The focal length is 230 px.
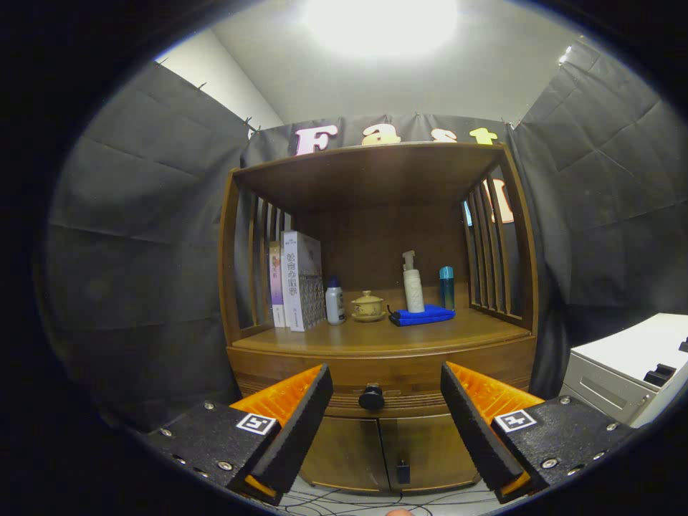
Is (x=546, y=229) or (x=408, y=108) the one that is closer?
(x=546, y=229)

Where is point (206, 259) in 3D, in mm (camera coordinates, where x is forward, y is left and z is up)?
(920, 621, -2)

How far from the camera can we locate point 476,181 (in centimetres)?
47.0

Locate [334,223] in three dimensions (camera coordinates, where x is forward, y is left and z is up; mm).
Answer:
(712, 32, 122)

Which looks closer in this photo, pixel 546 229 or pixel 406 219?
pixel 406 219

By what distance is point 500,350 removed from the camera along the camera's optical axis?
264 mm

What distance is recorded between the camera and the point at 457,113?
1.506 m

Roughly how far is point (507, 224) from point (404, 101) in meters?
1.653

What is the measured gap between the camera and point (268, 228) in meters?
0.576

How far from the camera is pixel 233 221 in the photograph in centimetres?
42.1

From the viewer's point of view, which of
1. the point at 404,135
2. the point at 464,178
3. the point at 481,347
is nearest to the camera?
the point at 481,347

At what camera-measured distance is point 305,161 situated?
15.99 inches

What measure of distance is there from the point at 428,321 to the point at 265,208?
19.33 inches

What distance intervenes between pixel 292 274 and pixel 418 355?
315 millimetres

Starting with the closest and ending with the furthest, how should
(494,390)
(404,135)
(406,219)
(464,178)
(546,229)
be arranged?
(494,390) → (464,178) → (406,219) → (546,229) → (404,135)

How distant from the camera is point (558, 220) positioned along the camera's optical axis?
0.763m

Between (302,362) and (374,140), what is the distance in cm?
142.8

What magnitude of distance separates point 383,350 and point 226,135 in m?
1.550

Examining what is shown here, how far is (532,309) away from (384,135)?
4.665 feet

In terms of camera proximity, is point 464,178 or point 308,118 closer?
point 464,178

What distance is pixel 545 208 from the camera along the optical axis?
853 mm

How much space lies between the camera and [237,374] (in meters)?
0.347

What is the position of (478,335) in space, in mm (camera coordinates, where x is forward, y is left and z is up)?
(316, -214, -146)
